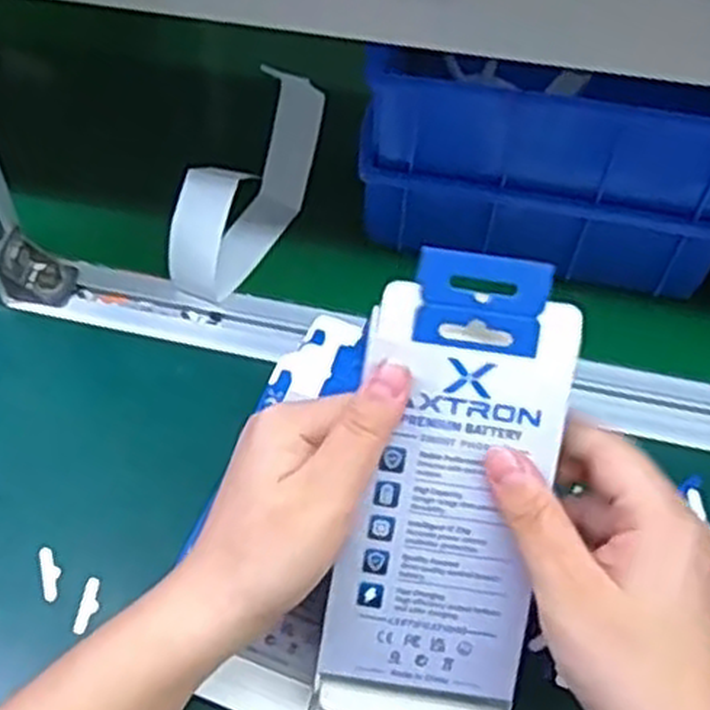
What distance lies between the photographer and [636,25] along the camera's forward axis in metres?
0.365

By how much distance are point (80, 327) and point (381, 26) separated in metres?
0.247

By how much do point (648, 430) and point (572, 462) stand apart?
12.7 centimetres

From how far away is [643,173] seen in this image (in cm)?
46.6

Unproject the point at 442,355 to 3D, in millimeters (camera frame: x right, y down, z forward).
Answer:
(32, 0, 353)

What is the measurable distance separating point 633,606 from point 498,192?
239 millimetres

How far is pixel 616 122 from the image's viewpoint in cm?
45.8

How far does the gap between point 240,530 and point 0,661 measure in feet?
0.511

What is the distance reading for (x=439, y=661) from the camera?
0.365 meters

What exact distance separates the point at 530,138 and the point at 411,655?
0.257m

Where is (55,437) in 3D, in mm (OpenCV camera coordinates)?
(-156, 43, 467)

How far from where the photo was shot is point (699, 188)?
46.4 cm

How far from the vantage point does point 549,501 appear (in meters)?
0.343

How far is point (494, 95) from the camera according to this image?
465 millimetres

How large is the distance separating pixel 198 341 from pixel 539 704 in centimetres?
25.3

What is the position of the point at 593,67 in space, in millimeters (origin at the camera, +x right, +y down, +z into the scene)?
(89, -109, 364)

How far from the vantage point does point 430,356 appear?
0.353 m

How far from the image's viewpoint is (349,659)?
362mm
